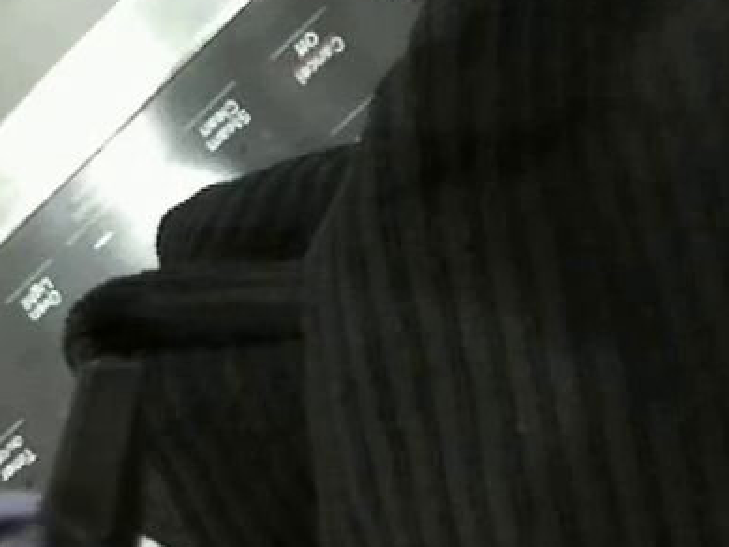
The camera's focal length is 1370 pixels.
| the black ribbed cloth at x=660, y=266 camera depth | 0.25 meters. |
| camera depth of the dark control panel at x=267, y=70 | 0.38 meters. |
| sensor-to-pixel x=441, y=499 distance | 0.25 meters. |
